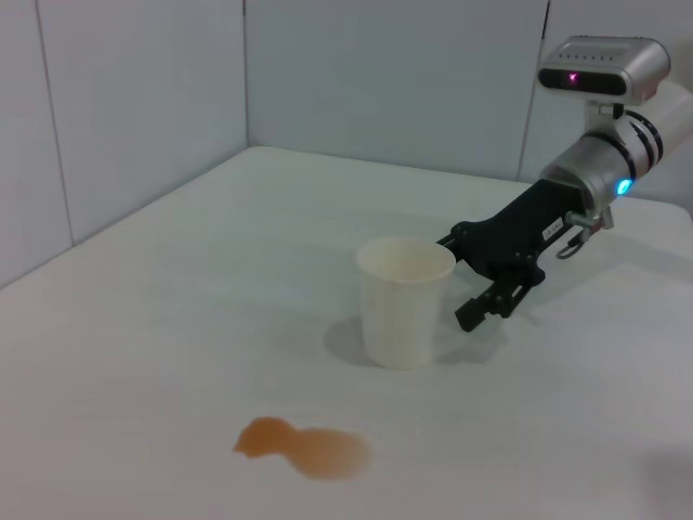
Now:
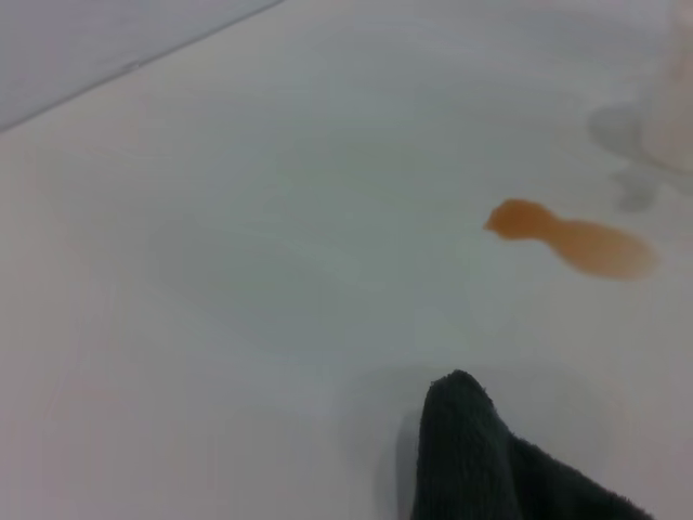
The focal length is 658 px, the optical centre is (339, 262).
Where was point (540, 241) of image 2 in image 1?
[279, 454]
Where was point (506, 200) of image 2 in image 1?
[253, 420]
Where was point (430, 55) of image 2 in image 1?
[197, 289]
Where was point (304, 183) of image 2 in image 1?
[72, 434]
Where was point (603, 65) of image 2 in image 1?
[340, 281]
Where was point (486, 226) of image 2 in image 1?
[235, 448]
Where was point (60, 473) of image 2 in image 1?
out of view
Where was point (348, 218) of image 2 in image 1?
[110, 462]
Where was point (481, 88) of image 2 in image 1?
[239, 315]
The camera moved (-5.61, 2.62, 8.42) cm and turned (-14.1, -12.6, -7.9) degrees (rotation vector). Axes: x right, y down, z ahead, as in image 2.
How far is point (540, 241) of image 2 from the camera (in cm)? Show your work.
In image 1: (279, 454)
Lens distortion: small
Without the rotation = (279, 454) rotated by (14.1, 12.6, 7.9) degrees = (410, 287)
Disparity in x = 410 - 540 = -130 px
Pixels from centre = 410 - 339 = 71 px
Depth = (focal length * move right - pixels from centre * move ahead) / disparity = (658 * (-5.61) - 71 * 8.42) / (-130) = (-3691.38 - 597.82) / (-130) = -4289.2 / (-130) = 33.0 cm
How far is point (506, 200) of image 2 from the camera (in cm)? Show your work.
In image 1: (253, 420)
Lens distortion: small
Without the rotation = (253, 420) rotated by (14.1, 12.6, 7.9) degrees = (390, 252)
Disparity in x = 390 - 506 = -116 px
Pixels from centre = 390 - 339 = 51 px
Depth = (focal length * move right - pixels from centre * move ahead) / disparity = (658 * (-5.61) - 51 * 8.42) / (-116) = (-3691.38 - 429.42) / (-116) = -4120.8 / (-116) = 35.5 cm
